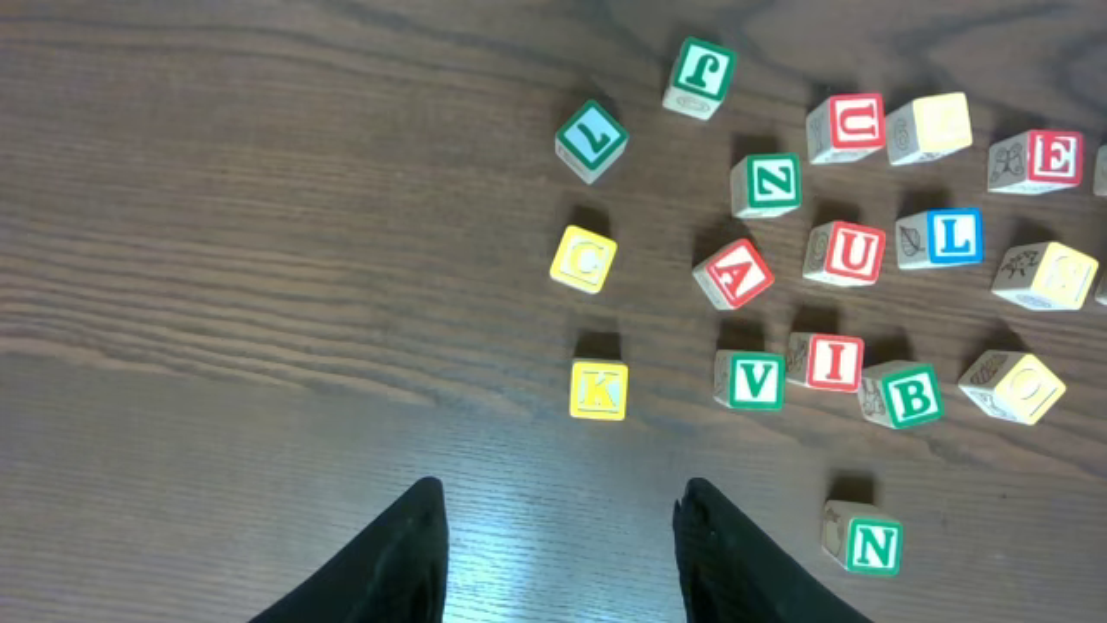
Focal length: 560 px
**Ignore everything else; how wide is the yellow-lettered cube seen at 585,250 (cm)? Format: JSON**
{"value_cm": 2.9}

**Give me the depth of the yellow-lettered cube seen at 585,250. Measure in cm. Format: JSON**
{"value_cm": 30.8}

